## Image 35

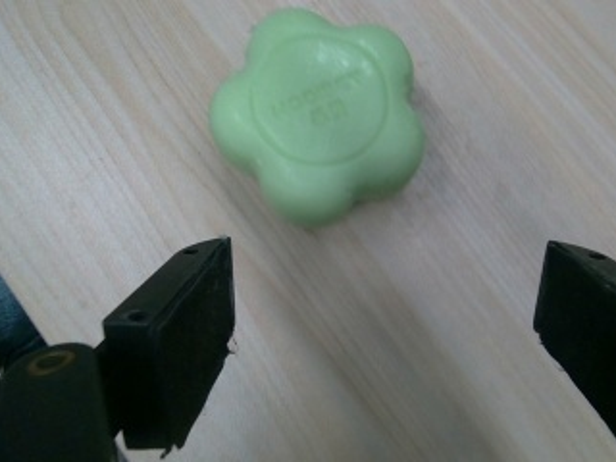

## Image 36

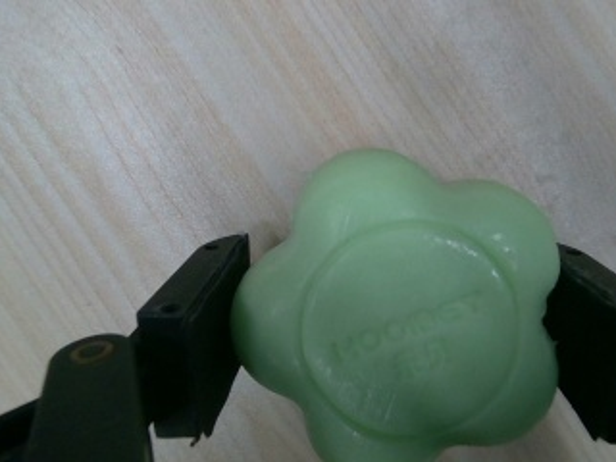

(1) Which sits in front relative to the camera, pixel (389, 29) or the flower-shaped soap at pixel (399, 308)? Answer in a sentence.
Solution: When pixel (389, 29) and the flower-shaped soap at pixel (399, 308) are compared by distance to the camera, the closer is the flower-shaped soap at pixel (399, 308).
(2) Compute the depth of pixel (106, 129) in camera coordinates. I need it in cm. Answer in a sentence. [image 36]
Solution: The camera is separated from pixel (106, 129) by 11.0 cm.
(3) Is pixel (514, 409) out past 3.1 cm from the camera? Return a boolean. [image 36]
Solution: True
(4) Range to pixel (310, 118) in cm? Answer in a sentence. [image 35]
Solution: In camera coordinates, pixel (310, 118) has a depth of 11.7 cm.
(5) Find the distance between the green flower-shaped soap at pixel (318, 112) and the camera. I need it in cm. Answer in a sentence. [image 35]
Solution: From the lens, the green flower-shaped soap at pixel (318, 112) is about 11.7 cm away.
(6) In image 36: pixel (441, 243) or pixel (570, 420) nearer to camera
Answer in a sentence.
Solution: Depth-wise, of pixel (441, 243) and pixel (570, 420), the nearer is pixel (441, 243).
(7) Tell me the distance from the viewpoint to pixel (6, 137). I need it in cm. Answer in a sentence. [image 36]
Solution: The range from the camera to pixel (6, 137) is 11.3 cm.
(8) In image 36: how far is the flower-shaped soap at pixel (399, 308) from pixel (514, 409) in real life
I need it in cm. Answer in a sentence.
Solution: Taking depth into account, pixel (514, 409) and the flower-shaped soap at pixel (399, 308) are 2.7 cm apart.
